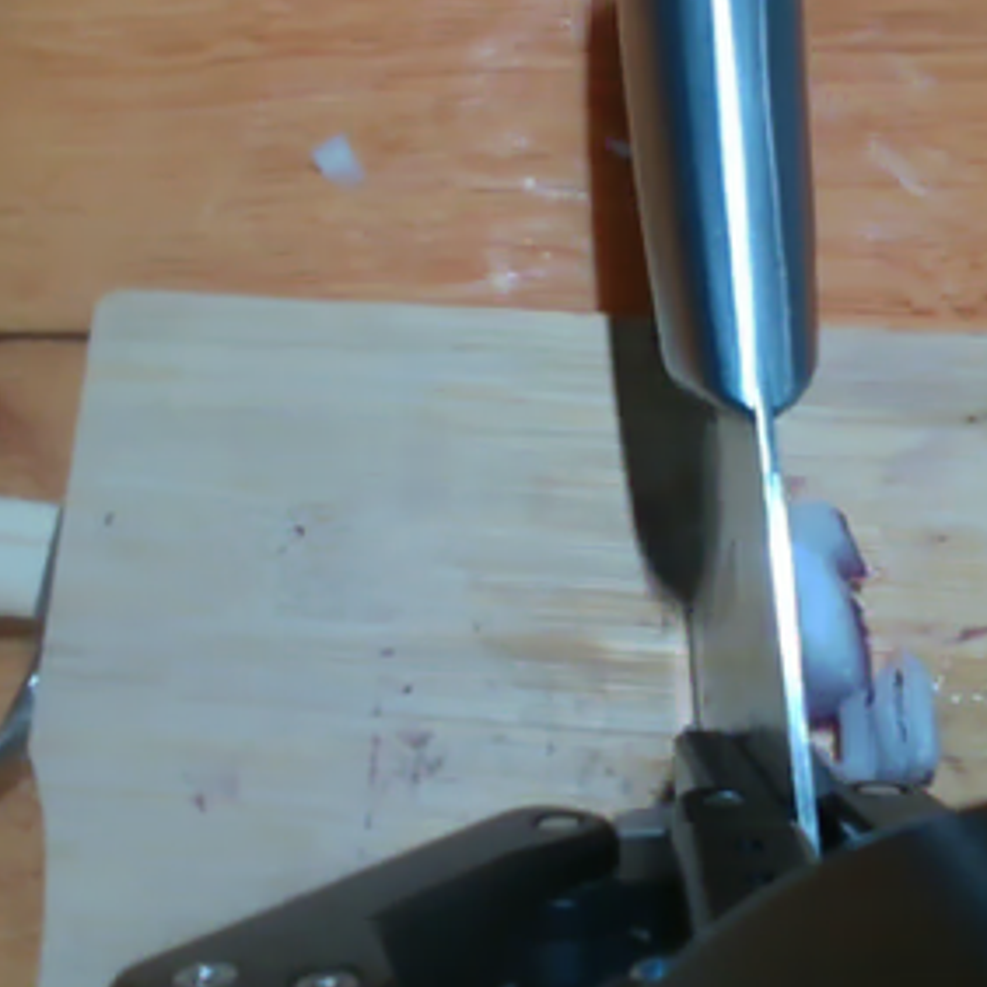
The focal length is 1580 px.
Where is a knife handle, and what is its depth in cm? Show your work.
Position in the image: (705, 267)
Endpoints: (629, 98), (803, 86)
Apparent span = sqrt((803 - 629)^2 + (98 - 86)^2) = 174 px
Actual span: about 2.0 cm
Depth = focal length * actual span / apparent span = 1580 * 2.0 / 174 = 18.2 cm
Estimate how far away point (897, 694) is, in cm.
24.5
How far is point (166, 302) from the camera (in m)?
0.274
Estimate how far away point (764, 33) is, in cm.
18.3
